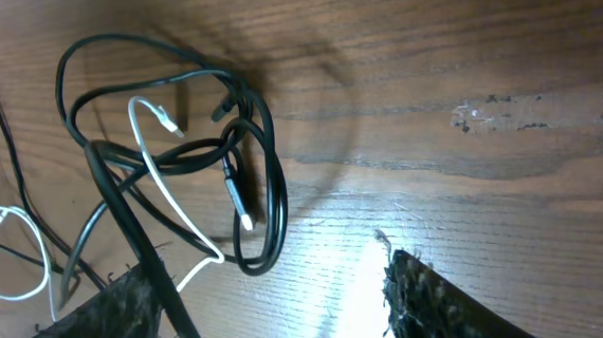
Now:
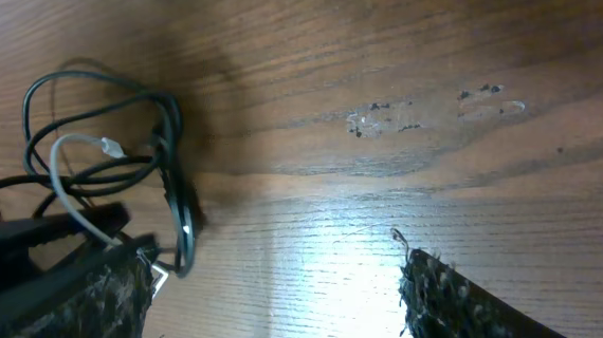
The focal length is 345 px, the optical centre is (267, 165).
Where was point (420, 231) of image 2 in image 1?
[526, 243]
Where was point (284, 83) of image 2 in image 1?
[379, 64]
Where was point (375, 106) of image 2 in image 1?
[492, 98]
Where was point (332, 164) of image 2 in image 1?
[427, 160]
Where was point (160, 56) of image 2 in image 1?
[228, 22]
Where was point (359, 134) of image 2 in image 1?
[466, 129]
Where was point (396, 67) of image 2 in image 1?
[527, 54]
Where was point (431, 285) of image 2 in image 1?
on the gripper
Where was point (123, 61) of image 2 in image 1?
[182, 25]
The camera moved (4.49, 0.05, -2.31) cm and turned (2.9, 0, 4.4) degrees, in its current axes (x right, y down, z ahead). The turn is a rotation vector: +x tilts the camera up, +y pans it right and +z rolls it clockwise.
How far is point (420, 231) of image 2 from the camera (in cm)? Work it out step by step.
Same point in image 1: (526, 243)
Lens distortion: small
Corrected for the turn = (526, 243) rotated by (-2.9, 0, -4.4) degrees = (535, 241)
Shift in x = 535 − 420 = 115 px
Pixels from centre = 535 − 267 = 268 px
Depth = (focal length × move right − pixels from centre × move ahead) ÷ shift = (345 × 4.49 − 268 × (-2.31)) ÷ 115 = (1549.05 − (-619.08)) ÷ 115 = 2168.13 ÷ 115 = 18.9 cm
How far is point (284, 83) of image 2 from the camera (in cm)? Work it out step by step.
Same point in image 1: (379, 64)
Lens distortion: small
Corrected for the turn = (379, 64) rotated by (-2.9, 0, -4.4) degrees = (370, 75)
Shift in x = 370 − 284 = 86 px
Pixels from centre = 370 − 267 = 103 px
Depth = (focal length × move right − pixels from centre × move ahead) ÷ shift = (345 × 4.49 − 103 × (-2.31)) ÷ 86 = (1549.05 − (-237.93)) ÷ 86 = 1786.98 ÷ 86 = 20.8 cm
